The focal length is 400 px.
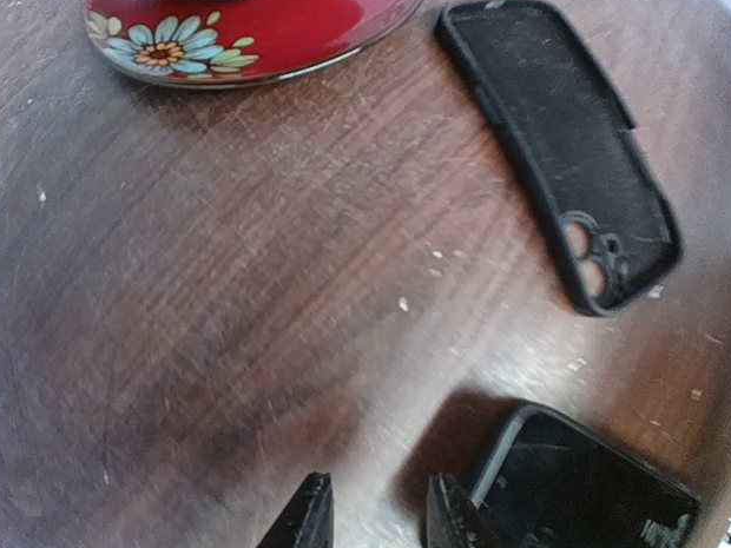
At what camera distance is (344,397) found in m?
0.130

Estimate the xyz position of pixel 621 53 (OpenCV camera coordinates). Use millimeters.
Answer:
(147, -130, 173)

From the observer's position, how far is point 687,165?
0.169 m

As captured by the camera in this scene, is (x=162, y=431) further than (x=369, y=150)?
No

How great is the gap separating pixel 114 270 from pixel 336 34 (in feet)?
0.398

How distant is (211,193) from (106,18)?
0.099 metres

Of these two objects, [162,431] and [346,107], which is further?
[346,107]

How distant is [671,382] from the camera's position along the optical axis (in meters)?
0.149

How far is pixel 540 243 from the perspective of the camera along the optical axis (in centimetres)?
14.7

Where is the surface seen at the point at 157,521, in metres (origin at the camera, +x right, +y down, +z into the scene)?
(-0.078, 0.091, 0.114)

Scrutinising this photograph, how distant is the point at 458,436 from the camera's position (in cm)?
13.3

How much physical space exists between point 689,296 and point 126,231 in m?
0.256

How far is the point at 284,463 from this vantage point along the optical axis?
0.406 ft

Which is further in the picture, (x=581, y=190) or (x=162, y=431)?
(x=581, y=190)

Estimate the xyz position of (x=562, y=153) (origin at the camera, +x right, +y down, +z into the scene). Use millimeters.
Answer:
(83, -52, 149)

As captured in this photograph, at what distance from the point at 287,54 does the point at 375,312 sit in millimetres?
101

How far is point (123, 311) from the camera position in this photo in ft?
0.404

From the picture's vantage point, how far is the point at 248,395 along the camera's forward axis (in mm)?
126

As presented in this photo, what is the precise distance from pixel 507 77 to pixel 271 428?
16.8cm

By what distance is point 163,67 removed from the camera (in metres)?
0.121

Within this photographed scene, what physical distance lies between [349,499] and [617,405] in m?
0.119
